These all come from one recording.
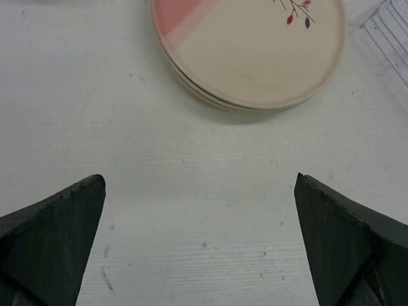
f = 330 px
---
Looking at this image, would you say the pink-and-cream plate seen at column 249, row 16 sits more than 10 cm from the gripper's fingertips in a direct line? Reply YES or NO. YES.
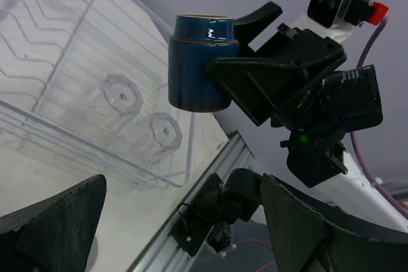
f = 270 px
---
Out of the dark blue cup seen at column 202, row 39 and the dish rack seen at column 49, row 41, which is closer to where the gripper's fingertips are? The dark blue cup.
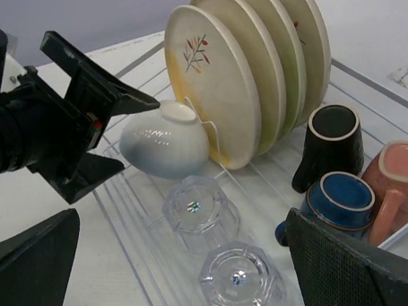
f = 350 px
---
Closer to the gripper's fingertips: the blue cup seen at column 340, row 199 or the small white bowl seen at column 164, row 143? The blue cup.
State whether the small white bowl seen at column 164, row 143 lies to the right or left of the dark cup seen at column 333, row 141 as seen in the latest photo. Left.
